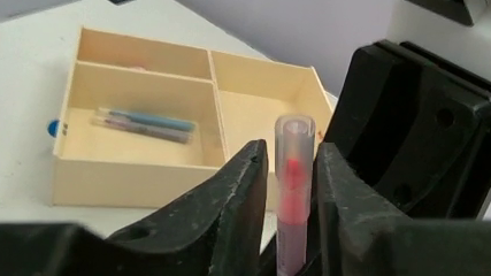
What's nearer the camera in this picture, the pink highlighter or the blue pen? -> The pink highlighter.
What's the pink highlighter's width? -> About 0.4 inches.
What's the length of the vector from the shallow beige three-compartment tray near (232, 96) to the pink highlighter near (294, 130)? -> About 22.0 inches.
